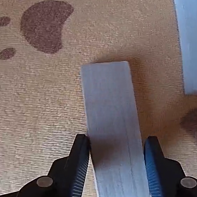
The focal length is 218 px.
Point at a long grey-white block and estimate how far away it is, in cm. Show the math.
Position in the image: (111, 114)
Edges: (90, 141), (140, 133)
Size in the image = √((140 - 90)² + (141 - 133)²) = 51 px
Actual size ≈ 2.8 cm
Distance = focal length × actual size / size in the image = 218 × 2.8 / 51 = 12.0 cm
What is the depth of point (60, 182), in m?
0.080
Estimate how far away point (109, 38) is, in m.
0.151
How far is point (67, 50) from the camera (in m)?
0.144
